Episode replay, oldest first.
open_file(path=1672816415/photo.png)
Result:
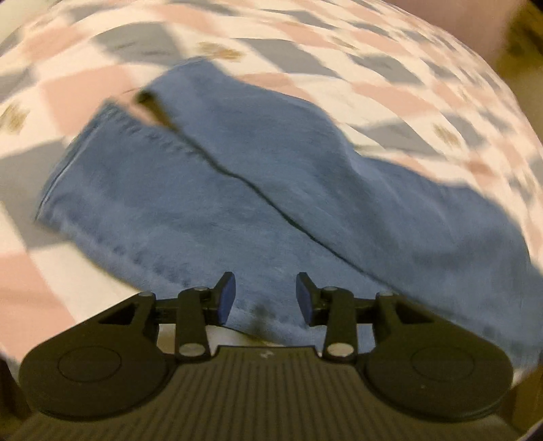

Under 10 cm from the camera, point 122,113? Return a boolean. false
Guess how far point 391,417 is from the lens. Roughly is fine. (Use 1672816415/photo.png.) approximately 3 cm
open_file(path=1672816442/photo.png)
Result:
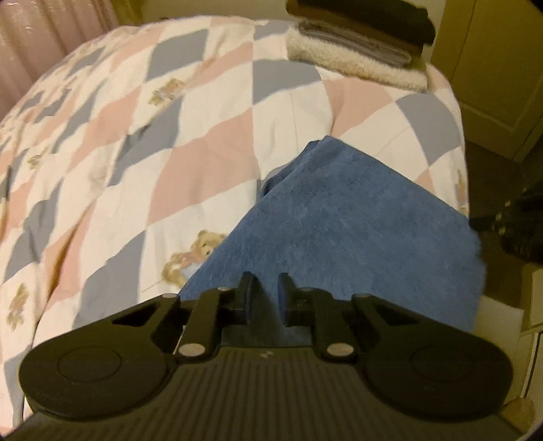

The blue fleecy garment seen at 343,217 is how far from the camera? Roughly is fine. approximately 19 cm
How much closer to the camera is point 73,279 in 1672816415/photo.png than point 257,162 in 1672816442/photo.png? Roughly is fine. 12 cm
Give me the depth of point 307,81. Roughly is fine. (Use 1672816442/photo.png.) approximately 38 cm
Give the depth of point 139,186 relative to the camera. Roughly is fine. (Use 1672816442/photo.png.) approximately 29 cm
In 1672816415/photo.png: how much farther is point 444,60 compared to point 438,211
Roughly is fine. approximately 30 cm
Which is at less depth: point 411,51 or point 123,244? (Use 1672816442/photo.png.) point 123,244
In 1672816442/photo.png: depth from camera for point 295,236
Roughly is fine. approximately 18 cm
